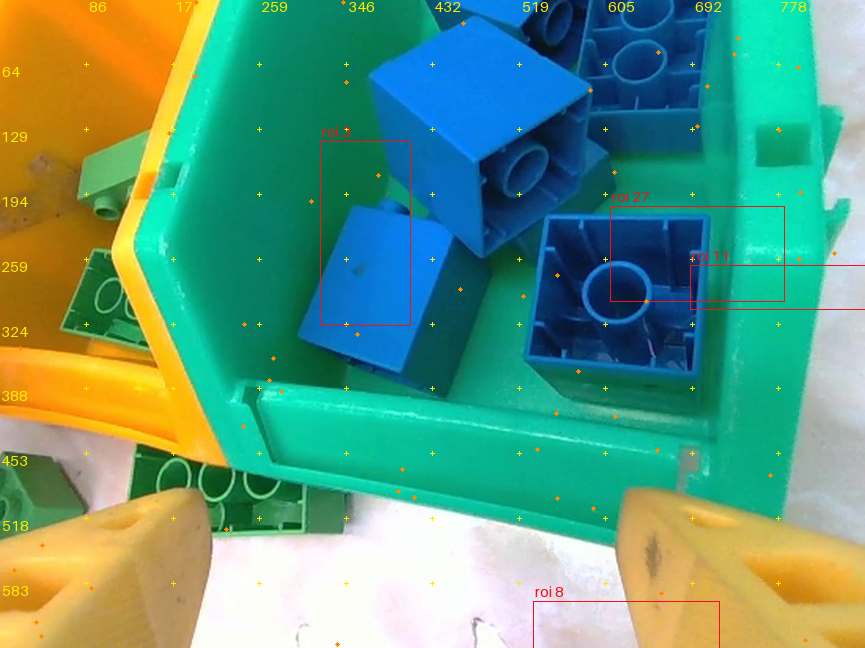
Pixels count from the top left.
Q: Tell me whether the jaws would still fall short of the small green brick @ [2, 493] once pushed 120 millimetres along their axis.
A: no
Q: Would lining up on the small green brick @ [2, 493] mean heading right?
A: no
